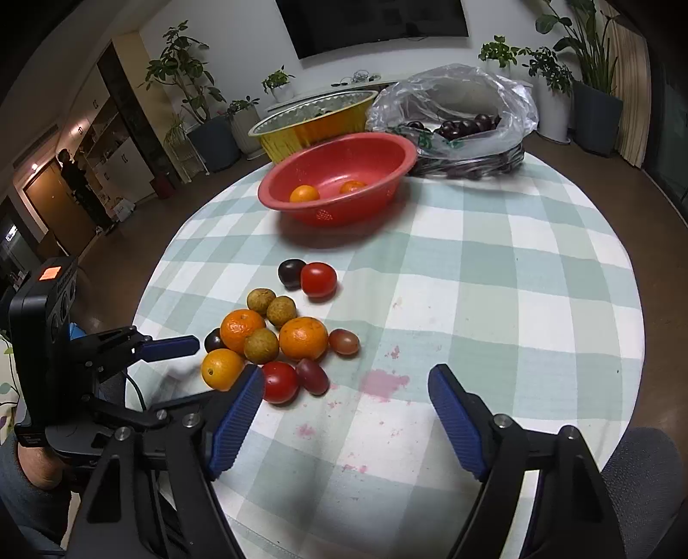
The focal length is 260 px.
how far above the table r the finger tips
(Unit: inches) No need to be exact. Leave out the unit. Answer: 2
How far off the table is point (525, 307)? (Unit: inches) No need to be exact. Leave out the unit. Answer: 0
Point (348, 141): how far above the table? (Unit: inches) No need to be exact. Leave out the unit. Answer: 2
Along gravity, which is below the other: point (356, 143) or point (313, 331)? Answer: point (313, 331)
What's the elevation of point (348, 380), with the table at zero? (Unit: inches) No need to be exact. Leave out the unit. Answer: 0
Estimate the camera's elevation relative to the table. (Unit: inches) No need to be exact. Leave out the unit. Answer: 7
